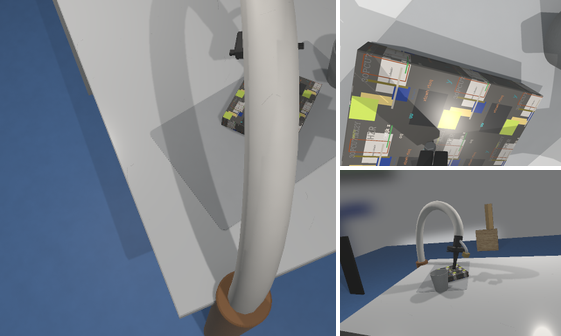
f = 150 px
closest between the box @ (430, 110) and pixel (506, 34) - the box @ (430, 110)
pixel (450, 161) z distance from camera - 5.4 inches
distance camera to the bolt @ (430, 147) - 4.6 inches
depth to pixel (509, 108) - 5.1 inches
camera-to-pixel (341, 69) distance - 4.5 inches
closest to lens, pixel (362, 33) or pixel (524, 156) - pixel (362, 33)
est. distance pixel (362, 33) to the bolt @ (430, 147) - 3.7 inches
